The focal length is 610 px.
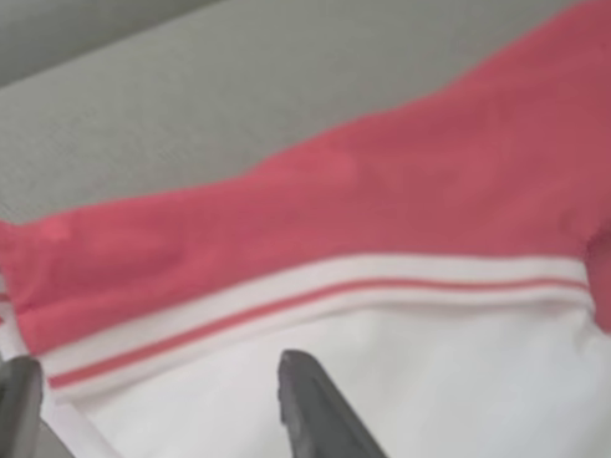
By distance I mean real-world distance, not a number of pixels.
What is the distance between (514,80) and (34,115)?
0.717 feet

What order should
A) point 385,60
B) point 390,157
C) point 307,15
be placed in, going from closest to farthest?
point 390,157 → point 385,60 → point 307,15

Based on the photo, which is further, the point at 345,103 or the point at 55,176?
the point at 345,103

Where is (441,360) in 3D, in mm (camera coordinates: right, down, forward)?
(36, 36, 173)

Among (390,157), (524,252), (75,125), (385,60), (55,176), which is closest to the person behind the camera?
(524,252)

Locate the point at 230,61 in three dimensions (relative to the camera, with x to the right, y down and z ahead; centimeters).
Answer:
(-4.0, -8.8, 33.6)

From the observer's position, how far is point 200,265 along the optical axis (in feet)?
0.57

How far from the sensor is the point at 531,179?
23.0cm

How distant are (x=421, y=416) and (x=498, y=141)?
122mm

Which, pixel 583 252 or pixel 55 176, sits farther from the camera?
pixel 55 176

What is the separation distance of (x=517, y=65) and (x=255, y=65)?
0.12 meters

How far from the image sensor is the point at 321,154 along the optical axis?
0.715ft

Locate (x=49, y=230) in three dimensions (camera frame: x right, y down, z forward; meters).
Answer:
(-0.070, 0.000, 0.161)

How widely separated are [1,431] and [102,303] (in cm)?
8.7

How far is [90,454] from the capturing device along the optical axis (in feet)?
0.49

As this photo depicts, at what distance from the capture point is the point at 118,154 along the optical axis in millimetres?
265

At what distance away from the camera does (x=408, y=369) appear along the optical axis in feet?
0.56

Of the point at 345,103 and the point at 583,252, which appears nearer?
the point at 583,252

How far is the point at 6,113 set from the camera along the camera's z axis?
0.992 feet

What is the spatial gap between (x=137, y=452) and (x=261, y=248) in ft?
0.23

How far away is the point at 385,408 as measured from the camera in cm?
16.2

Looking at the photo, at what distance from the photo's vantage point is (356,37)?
1.160 feet
